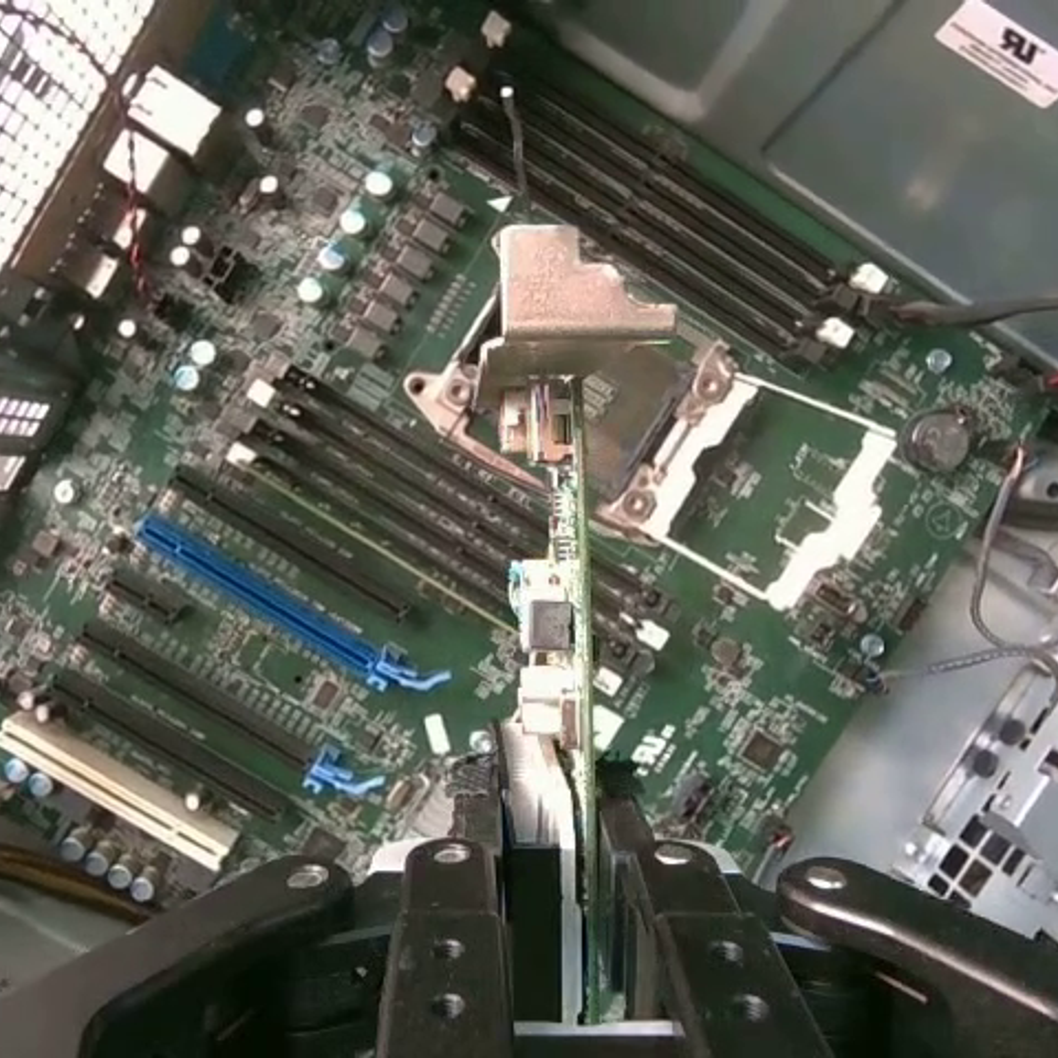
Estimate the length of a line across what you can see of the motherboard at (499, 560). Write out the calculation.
Actual size ≈ 29.3 cm
Edge pixels: (84, 316), (825, 753)
Apparent size = √((825 − 84)² + (753 − 316)²) = 860 px
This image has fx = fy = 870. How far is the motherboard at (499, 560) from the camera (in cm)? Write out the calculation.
Depth = focal length × actual size ÷ apparent size = 870 × 29.3 ÷ 860 = 29.6 cm
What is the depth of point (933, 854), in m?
0.32
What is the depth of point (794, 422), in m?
0.30
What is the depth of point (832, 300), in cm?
27.7
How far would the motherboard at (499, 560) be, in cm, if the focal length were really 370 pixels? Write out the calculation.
Depth = focal length × actual size ÷ apparent size = 370 × 29.3 ÷ 860 = 12.6 cm
